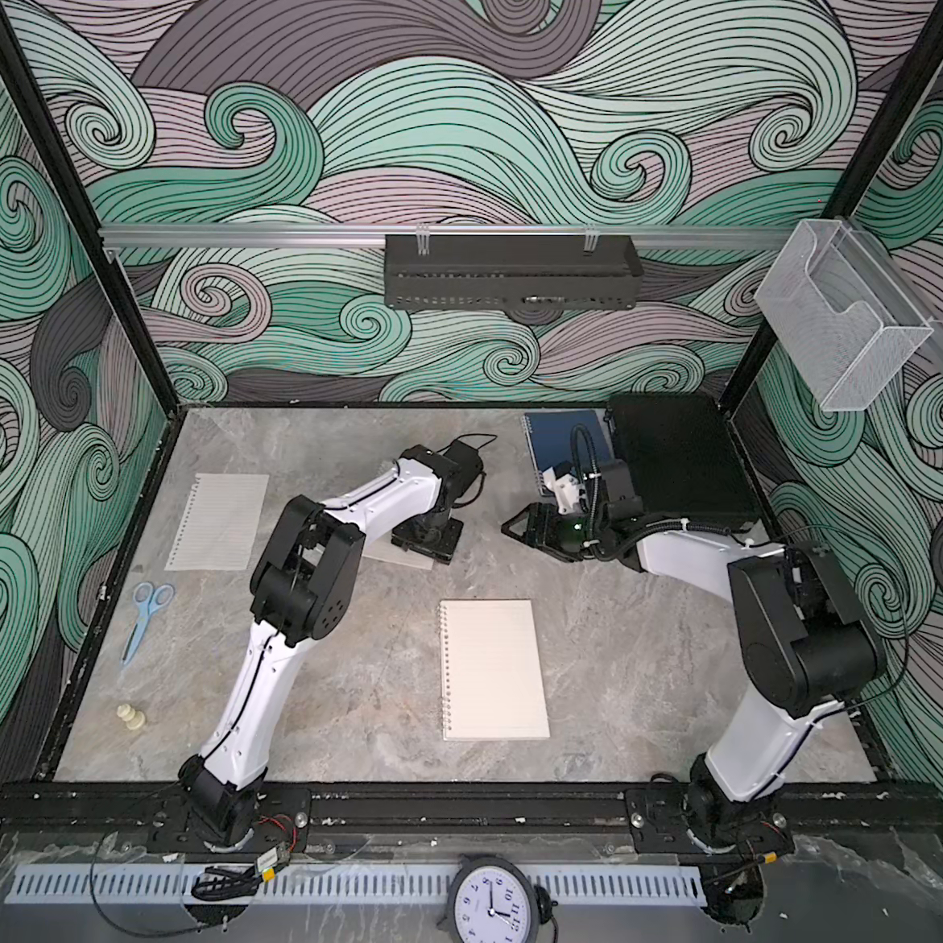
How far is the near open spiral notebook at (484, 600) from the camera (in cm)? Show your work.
Edges: (440, 601), (528, 599)
Real span ≈ 14.3 cm
Span in pixels = √((528 - 440)² + (601 - 599)²) = 88 px
Focal length ≈ 590 px
Distance = focal length · real span / span in pixels = 590 · 14.3 / 88 = 95.9 cm
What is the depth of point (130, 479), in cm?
111.5
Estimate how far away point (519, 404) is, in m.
1.259
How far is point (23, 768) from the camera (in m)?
0.819
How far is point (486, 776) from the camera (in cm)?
78.5
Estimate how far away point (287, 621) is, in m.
0.602
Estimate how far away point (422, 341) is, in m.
1.155
